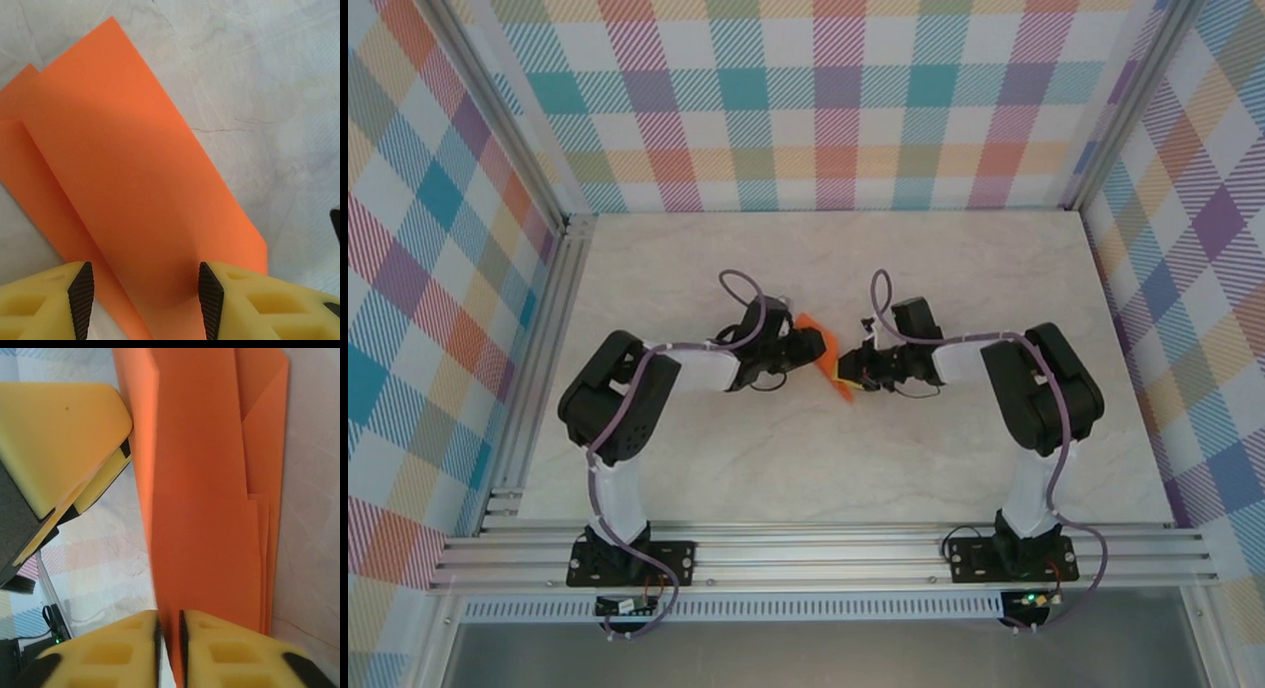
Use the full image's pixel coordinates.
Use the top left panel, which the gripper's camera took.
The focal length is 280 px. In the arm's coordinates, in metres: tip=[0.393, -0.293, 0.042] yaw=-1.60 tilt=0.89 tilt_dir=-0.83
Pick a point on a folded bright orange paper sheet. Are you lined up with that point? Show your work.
Folded bright orange paper sheet: at (133, 177)
Spot straight below the gripper: (130, 271)
Offset right in the picture ≈ -0.003 m
Offset up in the picture ≈ 0.033 m
Picture right, in the arm's axes = (cos(yaw), sin(yaw)) = (cos(-1.60), sin(-1.60)) = (-0.029, -1.000)
Picture up, in the arm's axes = (-sin(yaw), cos(yaw)) = (1.000, -0.029)
Move = offset right · picture right + offset up · picture up = -0.003 · (-0.029, -1.000) + 0.033 · (1.000, -0.029) = (0.033, 0.002) m
Target = tip + move = (0.393, -0.293) + (0.033, 0.002) = (0.426, -0.291) m
Distance to move = √(0.033² + 0.002²) = 0.033 m
Lined up (within 0.02 m)? 0.033 ≥ 0.02, so no
